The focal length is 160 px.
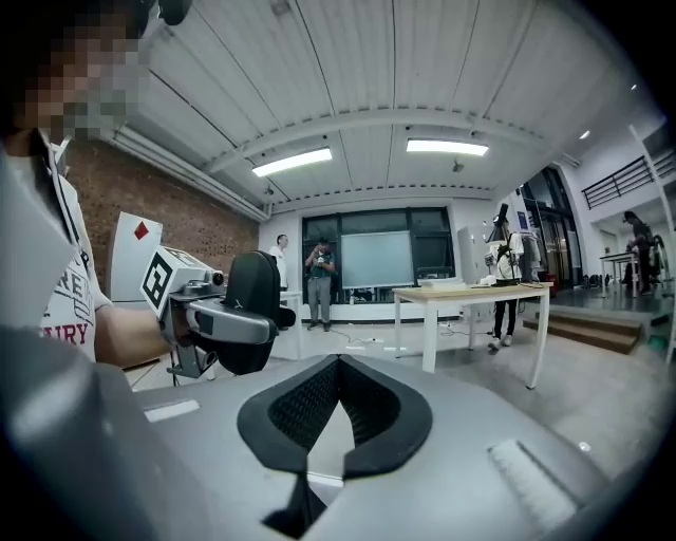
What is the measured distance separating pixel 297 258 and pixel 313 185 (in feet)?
5.10

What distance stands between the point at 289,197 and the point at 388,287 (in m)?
2.87

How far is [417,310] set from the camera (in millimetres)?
2884

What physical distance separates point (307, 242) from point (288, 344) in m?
2.39

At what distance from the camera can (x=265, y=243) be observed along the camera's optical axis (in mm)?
3574

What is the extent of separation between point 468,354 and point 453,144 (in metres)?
2.41

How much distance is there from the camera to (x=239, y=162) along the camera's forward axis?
79.30 inches

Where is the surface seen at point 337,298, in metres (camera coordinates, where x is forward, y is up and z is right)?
(3.337, -0.512, -0.024)

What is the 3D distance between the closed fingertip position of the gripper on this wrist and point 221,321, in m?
0.10

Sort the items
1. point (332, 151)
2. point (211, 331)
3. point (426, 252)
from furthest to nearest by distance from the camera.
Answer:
1. point (426, 252)
2. point (332, 151)
3. point (211, 331)

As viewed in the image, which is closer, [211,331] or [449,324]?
[211,331]

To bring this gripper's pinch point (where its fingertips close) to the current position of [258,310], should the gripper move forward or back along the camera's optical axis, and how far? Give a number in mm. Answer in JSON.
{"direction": "forward", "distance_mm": 247}

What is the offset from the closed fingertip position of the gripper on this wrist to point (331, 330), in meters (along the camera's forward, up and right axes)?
(2.646, -0.942, -0.126)

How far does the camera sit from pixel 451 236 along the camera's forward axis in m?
2.92

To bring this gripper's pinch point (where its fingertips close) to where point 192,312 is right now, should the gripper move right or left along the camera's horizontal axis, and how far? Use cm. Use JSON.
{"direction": "left", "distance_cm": 13.7}

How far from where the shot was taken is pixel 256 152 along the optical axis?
1713 mm

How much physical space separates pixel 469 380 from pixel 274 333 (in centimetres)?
145.7

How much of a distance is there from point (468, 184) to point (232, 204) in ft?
15.68

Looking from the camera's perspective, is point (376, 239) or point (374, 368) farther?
point (376, 239)

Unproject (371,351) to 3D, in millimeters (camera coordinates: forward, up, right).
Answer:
(1715, -886, 375)

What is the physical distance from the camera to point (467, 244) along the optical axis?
2.40m

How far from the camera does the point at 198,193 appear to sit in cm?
200.8

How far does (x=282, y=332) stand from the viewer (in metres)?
2.37

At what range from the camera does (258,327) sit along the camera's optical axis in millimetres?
130

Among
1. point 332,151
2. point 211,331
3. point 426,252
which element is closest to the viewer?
point 211,331

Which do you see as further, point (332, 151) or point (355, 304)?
point (355, 304)

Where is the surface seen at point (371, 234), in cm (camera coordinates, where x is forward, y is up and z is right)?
(332.0, 85.9, 69.8)
